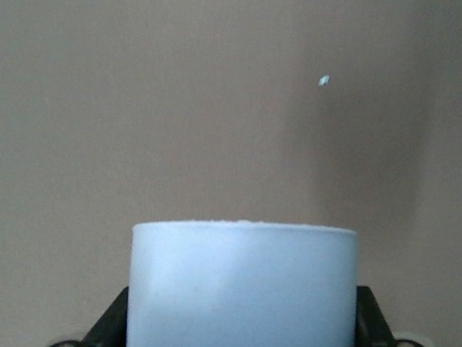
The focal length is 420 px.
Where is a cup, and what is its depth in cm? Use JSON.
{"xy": [243, 306], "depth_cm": 10.0}
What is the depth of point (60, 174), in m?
0.313
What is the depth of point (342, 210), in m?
0.308
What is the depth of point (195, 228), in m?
0.105
